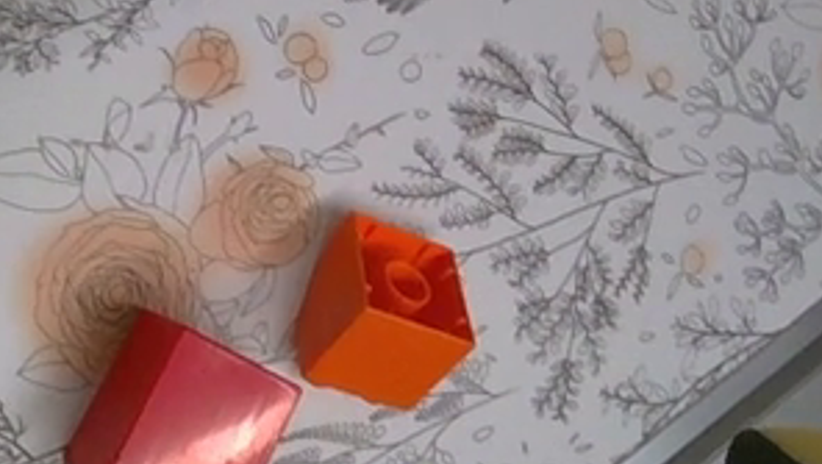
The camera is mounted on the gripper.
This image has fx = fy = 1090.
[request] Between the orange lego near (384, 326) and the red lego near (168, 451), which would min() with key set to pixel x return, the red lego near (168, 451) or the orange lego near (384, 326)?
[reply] the red lego
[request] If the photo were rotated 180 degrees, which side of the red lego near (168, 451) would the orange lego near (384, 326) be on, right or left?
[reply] left
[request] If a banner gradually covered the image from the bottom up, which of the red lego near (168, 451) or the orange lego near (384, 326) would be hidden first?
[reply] the red lego
